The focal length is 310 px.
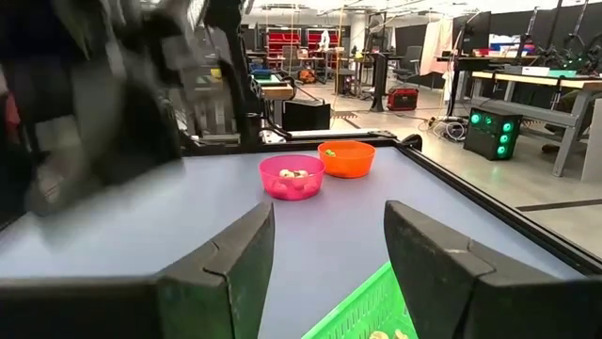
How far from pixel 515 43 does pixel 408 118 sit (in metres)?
1.495

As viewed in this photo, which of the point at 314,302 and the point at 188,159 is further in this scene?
the point at 188,159

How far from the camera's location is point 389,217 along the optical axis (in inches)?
4.02

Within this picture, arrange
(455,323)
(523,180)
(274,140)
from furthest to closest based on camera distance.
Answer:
(523,180) → (274,140) → (455,323)

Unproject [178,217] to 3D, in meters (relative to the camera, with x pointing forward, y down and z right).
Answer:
(0.448, 0.069, -0.176)

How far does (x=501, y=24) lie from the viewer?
3.426 metres

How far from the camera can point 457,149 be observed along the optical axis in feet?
11.387

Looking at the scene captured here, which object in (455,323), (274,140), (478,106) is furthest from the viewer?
(478,106)

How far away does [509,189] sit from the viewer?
248.9 centimetres

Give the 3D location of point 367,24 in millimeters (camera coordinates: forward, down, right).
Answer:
(4500, -2132, 1002)

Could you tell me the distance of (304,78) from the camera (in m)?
4.813

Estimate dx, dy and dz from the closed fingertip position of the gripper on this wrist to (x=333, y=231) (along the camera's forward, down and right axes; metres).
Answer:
(0.305, 0.064, 0.036)

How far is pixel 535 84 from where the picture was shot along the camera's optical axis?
3012 mm

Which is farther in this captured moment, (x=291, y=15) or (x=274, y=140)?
(x=291, y=15)

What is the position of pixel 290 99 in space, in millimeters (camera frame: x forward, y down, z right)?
(2365, -537, -68)

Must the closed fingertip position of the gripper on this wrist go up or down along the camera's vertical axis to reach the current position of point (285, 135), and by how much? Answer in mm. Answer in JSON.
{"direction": "up", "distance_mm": 110}

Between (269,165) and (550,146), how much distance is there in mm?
4073

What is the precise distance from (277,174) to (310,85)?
183.13 inches

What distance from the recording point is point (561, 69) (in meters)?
2.843

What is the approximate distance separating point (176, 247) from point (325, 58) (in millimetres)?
4746

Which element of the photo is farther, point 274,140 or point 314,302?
point 274,140

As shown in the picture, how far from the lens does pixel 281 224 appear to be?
0.429 metres

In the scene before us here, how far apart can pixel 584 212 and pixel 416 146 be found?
222.8 cm

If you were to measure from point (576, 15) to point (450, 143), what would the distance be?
1.595m

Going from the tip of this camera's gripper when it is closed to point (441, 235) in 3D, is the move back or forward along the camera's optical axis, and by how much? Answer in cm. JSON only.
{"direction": "back", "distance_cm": 3.1}

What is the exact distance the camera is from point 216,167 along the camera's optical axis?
0.651 meters

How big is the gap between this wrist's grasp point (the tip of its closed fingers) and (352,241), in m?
0.298
